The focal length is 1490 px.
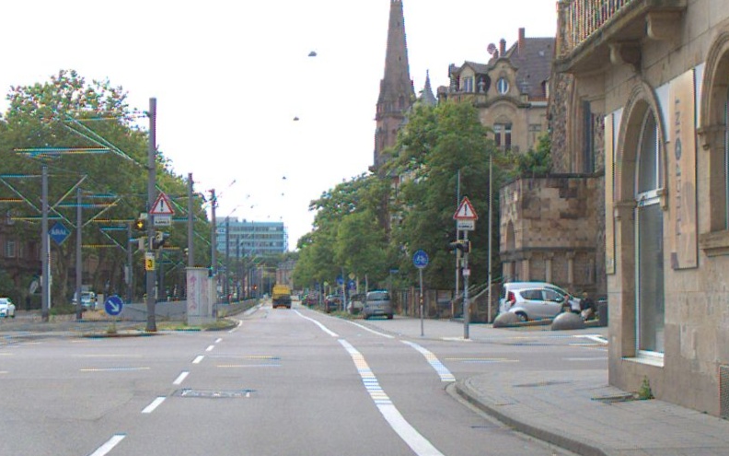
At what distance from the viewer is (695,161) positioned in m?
17.5

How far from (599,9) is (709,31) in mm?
3648

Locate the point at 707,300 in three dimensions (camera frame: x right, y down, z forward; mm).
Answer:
(3930, 797, 17194)

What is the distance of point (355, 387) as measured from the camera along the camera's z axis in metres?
23.9

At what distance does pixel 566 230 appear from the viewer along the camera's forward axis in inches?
2861

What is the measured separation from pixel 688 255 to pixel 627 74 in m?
3.84

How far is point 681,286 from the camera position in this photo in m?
18.3

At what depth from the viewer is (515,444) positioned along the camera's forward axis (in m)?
15.2

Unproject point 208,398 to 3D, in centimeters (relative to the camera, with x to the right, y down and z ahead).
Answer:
(-229, 237, 2158)

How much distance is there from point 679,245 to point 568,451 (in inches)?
178

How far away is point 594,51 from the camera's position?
21.0 m

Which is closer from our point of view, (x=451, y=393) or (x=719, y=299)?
(x=719, y=299)

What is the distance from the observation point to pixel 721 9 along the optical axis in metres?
16.6

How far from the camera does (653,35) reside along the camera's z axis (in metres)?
18.2

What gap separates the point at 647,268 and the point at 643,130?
1866 millimetres

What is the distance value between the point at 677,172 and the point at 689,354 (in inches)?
83.7

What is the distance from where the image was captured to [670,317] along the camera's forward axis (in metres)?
18.7

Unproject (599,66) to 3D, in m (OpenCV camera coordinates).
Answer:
(3.52, -2.29, 22.45)

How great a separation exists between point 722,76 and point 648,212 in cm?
470
